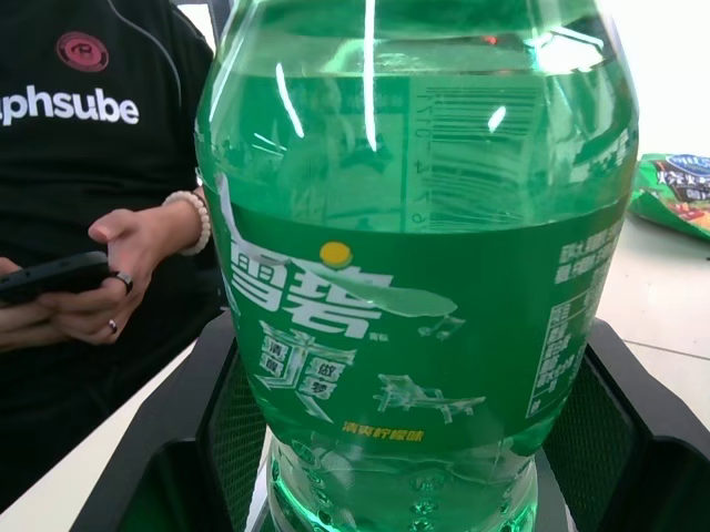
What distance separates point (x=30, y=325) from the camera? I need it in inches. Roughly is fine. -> roughly 16 inches
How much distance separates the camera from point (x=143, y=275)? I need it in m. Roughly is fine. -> roughly 0.44 meters
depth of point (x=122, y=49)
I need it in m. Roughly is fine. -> roughly 0.56 meters
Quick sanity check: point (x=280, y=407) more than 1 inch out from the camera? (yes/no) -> yes
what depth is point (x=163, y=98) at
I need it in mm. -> roughly 598 millimeters
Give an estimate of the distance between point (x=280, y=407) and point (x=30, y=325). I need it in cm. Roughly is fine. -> roughly 44 centimeters
